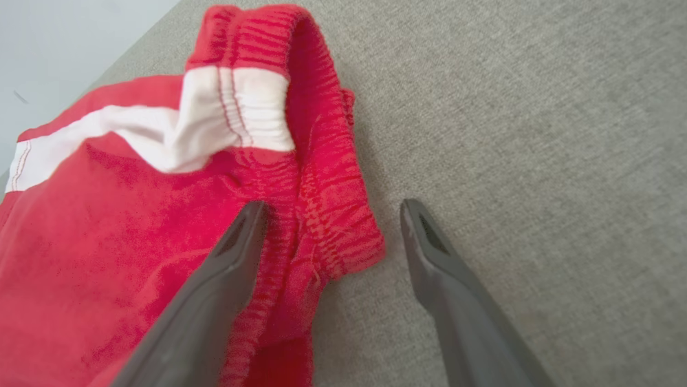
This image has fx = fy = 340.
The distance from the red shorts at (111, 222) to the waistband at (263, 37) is 10 centimetres.
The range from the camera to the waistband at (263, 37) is 11 centimetres.
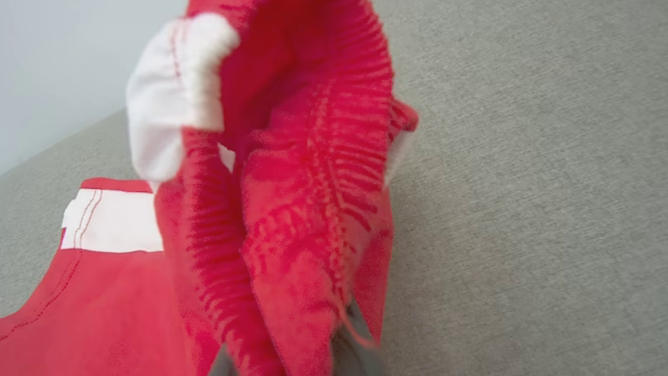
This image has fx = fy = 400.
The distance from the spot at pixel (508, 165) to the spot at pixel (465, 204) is 3 centimetres.
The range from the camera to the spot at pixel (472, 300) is 15 centimetres.
